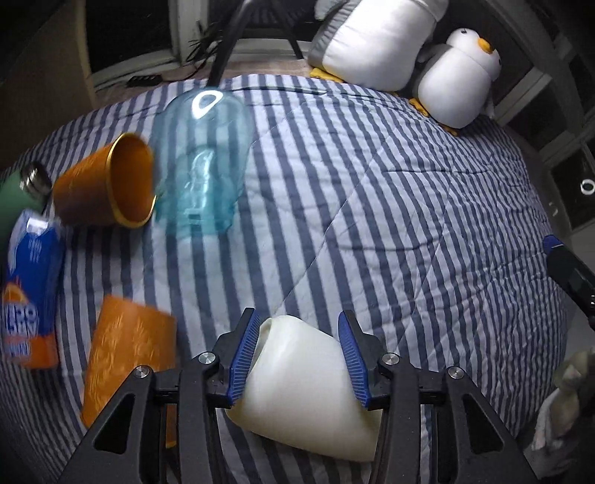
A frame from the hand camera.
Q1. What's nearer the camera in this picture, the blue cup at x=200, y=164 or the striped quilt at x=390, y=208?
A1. the blue cup

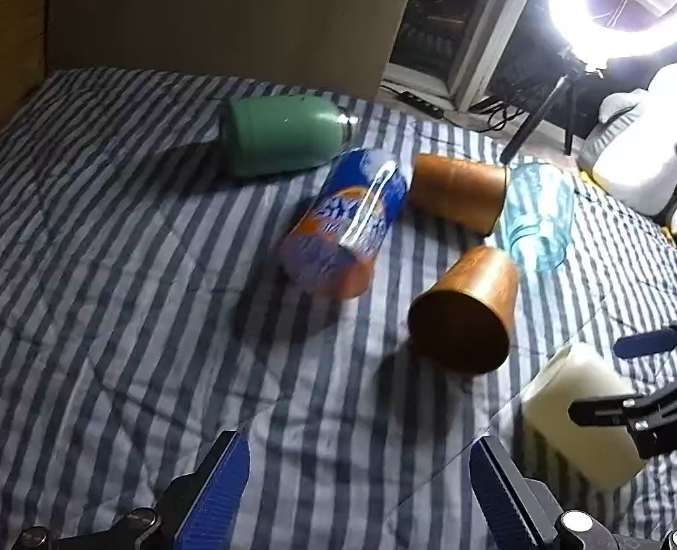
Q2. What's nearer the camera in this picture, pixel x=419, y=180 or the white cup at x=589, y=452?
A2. the white cup at x=589, y=452

